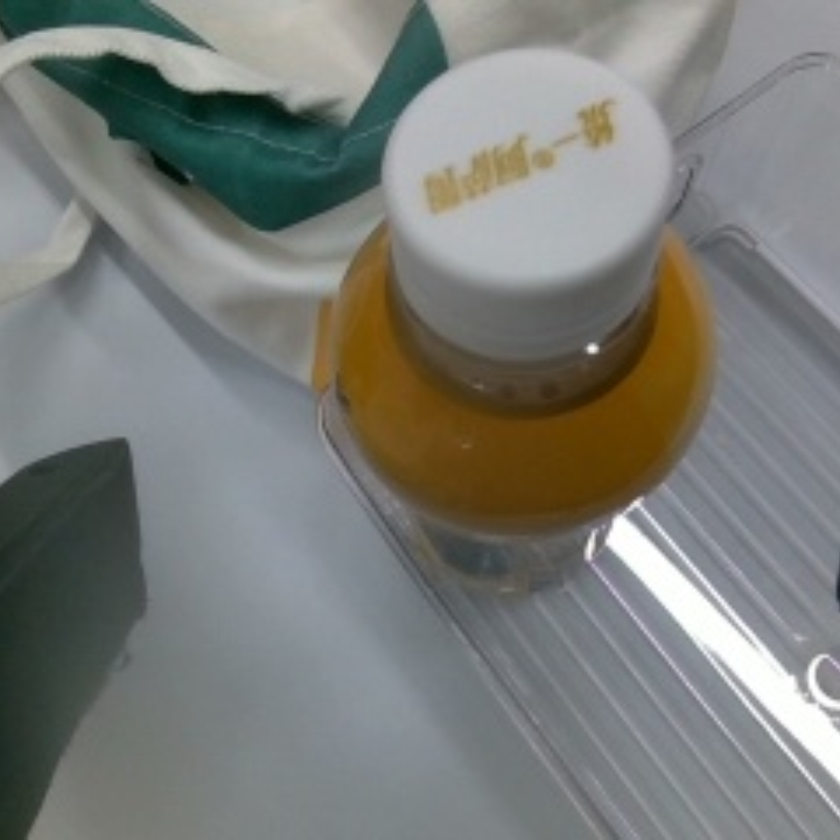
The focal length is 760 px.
Of the bottle located at (516, 379) and the bag located at (246, 99), which has the smaller depth?
Answer:
the bottle
How much is the width of the white cap located at (530, 145)?
Answer:
2.8 cm
